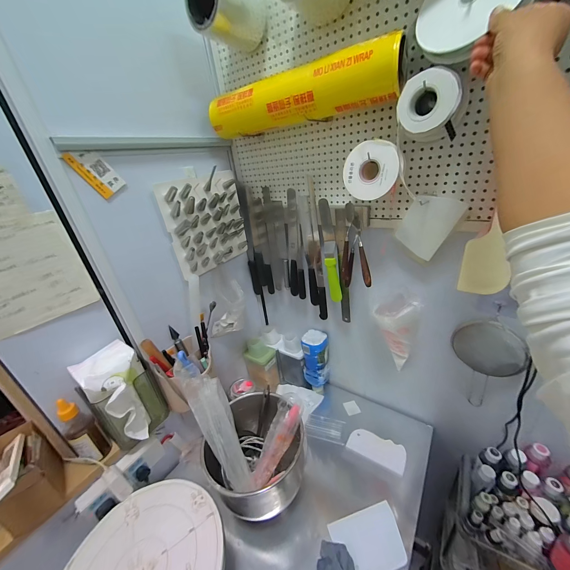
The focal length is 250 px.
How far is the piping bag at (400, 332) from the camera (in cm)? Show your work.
Edges: (399, 294), (399, 371)
Actual size: about 19.5 cm
Apparent size = 371 - 294 = 77 px
Distance = focal length * actual size / apparent size = 250 * 19.5 / 77 = 63.3 cm
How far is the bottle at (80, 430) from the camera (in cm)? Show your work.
Edges: (60, 398), (101, 461)
Actual size: about 16.5 cm
Apparent size = sqrt((101 - 60)^2 + (461 - 398)^2) = 75 px
Distance = focal length * actual size / apparent size = 250 * 16.5 / 75 = 55.0 cm
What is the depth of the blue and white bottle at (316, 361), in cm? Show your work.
Edges: (314, 329), (318, 392)
Actual size: about 22.1 cm
Apparent size = sqrt((318 - 314)^2 + (392 - 329)^2) = 63 px
Distance = focal length * actual size / apparent size = 250 * 22.1 / 63 = 87.7 cm
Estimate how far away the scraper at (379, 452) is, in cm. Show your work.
Edges: (349, 435), (405, 464)
Actual size: about 18.2 cm
Apparent size = sqrt((405 - 349)^2 + (464 - 435)^2) = 63 px
Distance = focal length * actual size / apparent size = 250 * 18.2 / 63 = 72.2 cm
